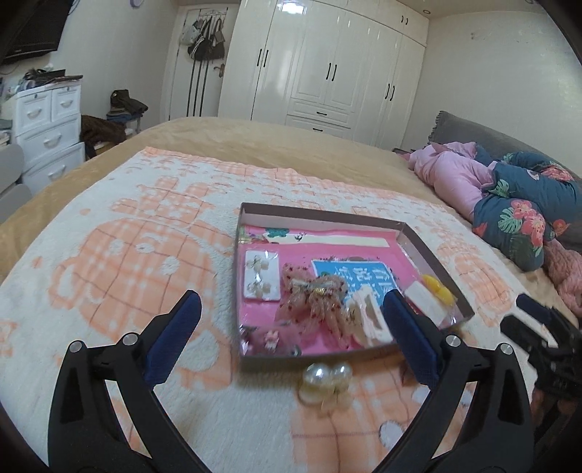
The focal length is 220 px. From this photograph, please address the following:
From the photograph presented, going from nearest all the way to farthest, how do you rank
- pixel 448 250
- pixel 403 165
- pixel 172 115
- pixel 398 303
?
pixel 398 303, pixel 448 250, pixel 403 165, pixel 172 115

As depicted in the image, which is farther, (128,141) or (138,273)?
(128,141)

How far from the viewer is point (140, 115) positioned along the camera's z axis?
158.0 centimetres

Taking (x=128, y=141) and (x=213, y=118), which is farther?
(x=213, y=118)

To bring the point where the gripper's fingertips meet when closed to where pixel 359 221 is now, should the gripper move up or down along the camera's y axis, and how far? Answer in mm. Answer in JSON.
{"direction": "up", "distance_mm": 52}

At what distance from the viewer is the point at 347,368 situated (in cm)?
15.7

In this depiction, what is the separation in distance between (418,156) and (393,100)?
170.6cm

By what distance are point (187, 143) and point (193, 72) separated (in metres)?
2.65

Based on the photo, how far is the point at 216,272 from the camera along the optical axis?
246mm

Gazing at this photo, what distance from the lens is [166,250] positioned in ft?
0.82

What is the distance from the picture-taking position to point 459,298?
248 mm

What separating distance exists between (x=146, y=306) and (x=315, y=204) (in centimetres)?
35.4

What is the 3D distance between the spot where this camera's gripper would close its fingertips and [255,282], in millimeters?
113

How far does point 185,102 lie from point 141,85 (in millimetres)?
806

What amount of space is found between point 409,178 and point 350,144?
562 mm

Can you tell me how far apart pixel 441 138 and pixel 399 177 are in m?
1.30

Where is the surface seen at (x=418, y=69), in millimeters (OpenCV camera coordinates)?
(1692, -2138, 2009)

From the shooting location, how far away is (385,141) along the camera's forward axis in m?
2.58

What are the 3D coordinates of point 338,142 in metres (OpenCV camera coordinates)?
(0.312, -0.584, 1.359)

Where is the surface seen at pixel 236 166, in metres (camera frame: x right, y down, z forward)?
(-0.139, -0.168, 0.545)

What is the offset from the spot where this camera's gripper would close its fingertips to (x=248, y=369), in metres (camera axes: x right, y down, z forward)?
(-0.034, 0.078, 0.026)

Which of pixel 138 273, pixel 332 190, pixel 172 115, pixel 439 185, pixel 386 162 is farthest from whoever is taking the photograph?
pixel 172 115

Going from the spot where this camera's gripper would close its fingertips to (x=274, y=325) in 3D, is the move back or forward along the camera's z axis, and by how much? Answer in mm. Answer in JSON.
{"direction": "forward", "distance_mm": 41}

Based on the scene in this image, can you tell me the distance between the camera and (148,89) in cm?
196.6

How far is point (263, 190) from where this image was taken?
453 mm

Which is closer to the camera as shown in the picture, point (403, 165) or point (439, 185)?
point (439, 185)

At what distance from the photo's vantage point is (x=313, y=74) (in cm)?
208.8
